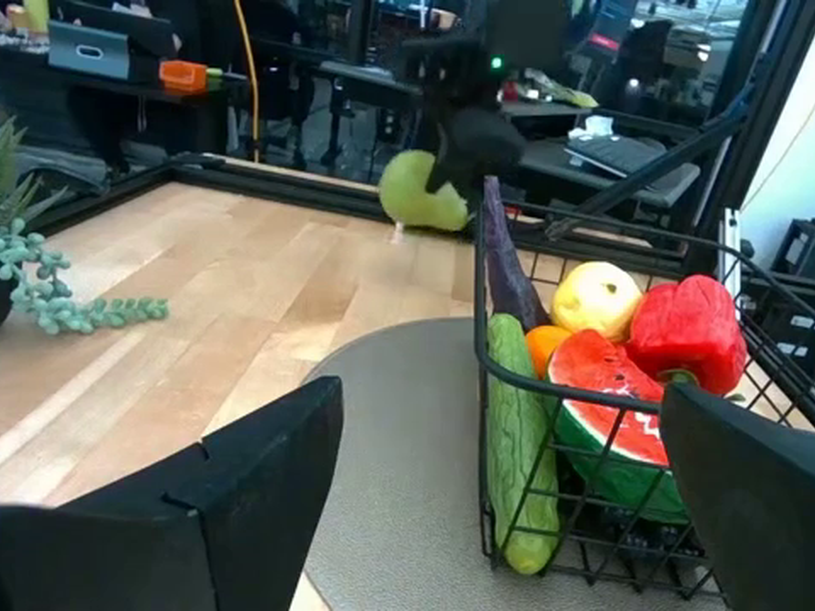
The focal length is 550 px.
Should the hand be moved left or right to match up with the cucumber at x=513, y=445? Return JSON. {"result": "right"}
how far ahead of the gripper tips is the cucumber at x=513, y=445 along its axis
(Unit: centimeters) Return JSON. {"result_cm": 16.5}
